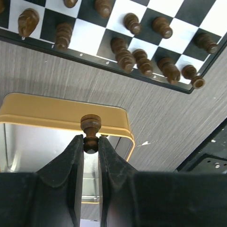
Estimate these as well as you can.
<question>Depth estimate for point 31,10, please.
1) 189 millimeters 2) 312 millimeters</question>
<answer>1</answer>
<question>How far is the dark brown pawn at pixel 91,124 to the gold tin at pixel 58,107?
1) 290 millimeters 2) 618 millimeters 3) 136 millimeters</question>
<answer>3</answer>
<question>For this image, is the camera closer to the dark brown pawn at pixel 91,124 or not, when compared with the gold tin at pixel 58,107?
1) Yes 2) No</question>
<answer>1</answer>
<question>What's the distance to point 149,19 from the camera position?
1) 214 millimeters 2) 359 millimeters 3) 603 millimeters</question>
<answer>1</answer>
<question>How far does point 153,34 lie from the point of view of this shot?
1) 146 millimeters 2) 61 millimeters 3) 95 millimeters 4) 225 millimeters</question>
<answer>4</answer>
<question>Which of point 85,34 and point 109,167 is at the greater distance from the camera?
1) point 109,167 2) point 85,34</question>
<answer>2</answer>
